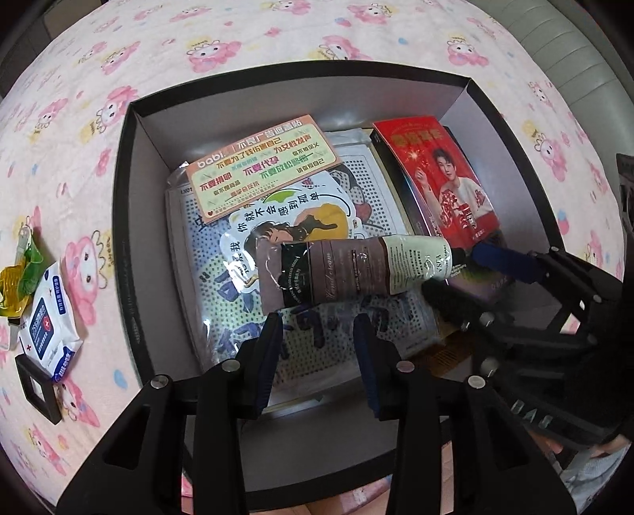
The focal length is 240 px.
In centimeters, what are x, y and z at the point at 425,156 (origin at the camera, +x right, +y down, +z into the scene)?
(10.0, -9.3, 19.1)

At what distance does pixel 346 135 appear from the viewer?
19.5 centimetres

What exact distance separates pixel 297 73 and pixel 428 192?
5.39 inches

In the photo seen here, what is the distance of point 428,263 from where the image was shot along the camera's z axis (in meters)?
0.142

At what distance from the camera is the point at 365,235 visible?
6.51 inches

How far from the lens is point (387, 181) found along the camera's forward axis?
17.9 cm

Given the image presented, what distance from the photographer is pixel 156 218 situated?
0.438 feet

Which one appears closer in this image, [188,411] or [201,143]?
[188,411]

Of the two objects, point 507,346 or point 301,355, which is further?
point 301,355

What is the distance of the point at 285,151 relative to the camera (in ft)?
0.551

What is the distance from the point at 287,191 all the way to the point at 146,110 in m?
0.117

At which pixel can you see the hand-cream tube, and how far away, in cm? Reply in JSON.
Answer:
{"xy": [352, 271], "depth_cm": 14.1}

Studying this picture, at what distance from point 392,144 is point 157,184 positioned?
0.190 meters

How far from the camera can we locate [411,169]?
18.4 cm

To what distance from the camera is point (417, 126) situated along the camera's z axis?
19.9 cm

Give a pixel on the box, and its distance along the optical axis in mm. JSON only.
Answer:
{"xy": [130, 222], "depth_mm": 98}

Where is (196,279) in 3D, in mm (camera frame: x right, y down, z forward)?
(-78, 13, 146)

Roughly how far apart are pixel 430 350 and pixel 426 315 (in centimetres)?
2.9

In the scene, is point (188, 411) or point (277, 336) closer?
point (188, 411)
